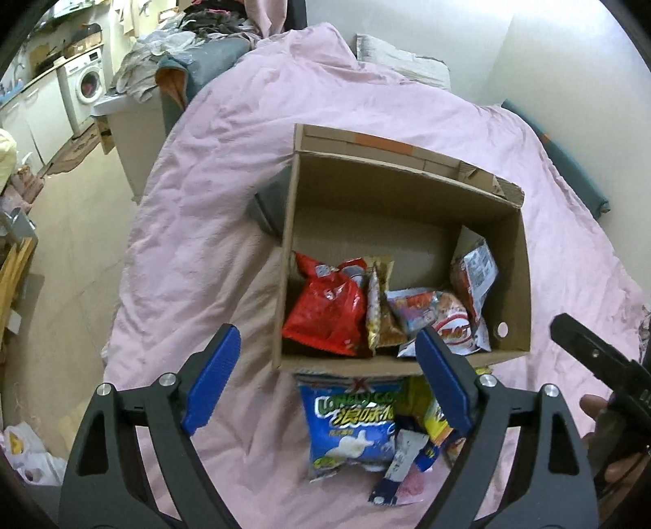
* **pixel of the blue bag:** (349, 423)
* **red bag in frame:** yes
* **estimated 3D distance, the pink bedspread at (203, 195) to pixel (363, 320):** 10.9 in
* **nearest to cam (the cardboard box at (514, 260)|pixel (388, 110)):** the cardboard box at (514, 260)
